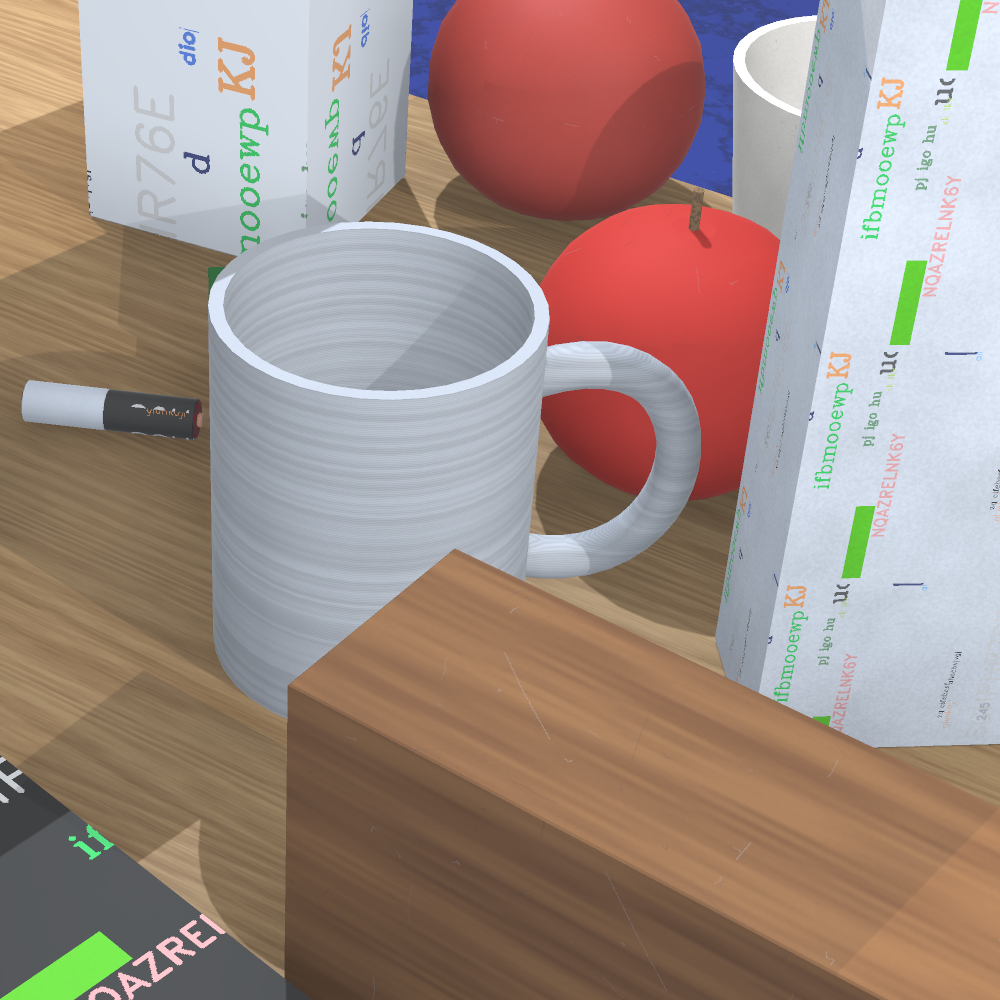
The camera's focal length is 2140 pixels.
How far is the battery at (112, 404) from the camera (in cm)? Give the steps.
Physical size ≈ 1.0 cm
Endpoints: (110, 430), (114, 390)
Size in the image = √((114 - 110)² + (430 - 390)²) = 40 px
Depth = focal length × physical size / size in the image = 2140 × 1.0 / 40 = 53.5 cm
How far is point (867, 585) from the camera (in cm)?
43.7
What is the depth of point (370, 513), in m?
0.424
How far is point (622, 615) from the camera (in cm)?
49.7
